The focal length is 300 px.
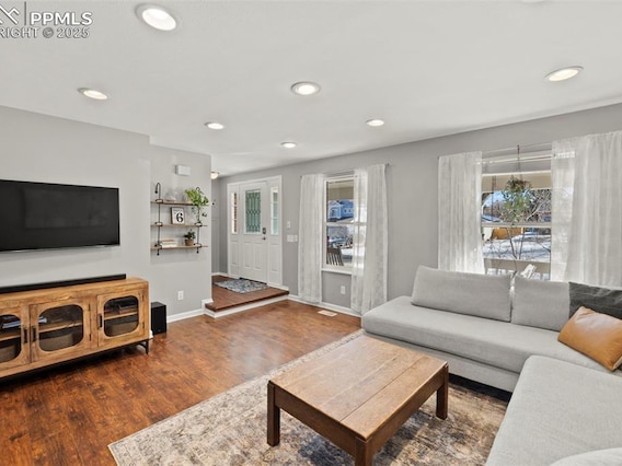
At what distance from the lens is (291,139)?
3.70 metres

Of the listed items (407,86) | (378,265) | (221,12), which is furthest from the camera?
(378,265)

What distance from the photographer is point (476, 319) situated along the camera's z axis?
2779 millimetres

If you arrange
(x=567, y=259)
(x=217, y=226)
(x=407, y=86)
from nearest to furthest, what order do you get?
(x=407, y=86) → (x=567, y=259) → (x=217, y=226)

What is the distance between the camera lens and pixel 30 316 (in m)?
2.44

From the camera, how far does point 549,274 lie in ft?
9.86

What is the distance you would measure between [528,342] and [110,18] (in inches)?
130

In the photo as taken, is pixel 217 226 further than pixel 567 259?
Yes

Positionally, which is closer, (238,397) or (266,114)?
(238,397)

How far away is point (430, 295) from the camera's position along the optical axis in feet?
10.3

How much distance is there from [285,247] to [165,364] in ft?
9.64

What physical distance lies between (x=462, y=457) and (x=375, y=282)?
2.46 m

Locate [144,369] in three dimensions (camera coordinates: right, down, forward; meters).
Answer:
(-1.56, 1.27, 2.80)

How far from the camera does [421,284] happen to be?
10.7 ft

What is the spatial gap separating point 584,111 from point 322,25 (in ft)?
8.71

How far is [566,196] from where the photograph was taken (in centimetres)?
281

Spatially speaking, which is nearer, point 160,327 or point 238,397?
point 238,397

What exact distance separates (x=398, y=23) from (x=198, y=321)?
13.1 feet

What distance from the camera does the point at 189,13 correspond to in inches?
57.3

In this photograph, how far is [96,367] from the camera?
111 inches

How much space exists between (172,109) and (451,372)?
331cm

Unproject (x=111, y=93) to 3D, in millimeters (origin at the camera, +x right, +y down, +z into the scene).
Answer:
(-1568, -1096, 2350)

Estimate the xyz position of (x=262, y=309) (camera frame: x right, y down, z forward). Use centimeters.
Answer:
(-77, 120, 478)
